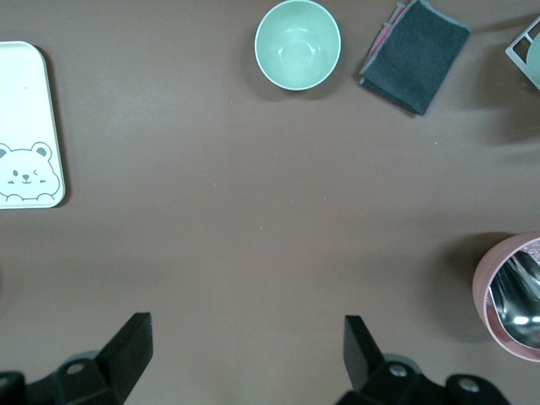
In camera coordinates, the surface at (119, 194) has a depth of 558 mm.
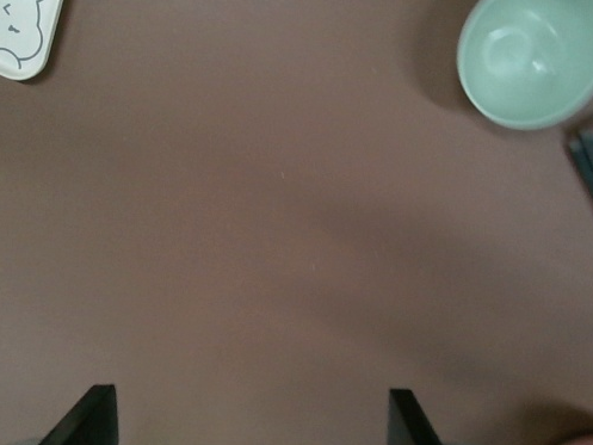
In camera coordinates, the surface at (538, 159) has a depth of 461 mm.
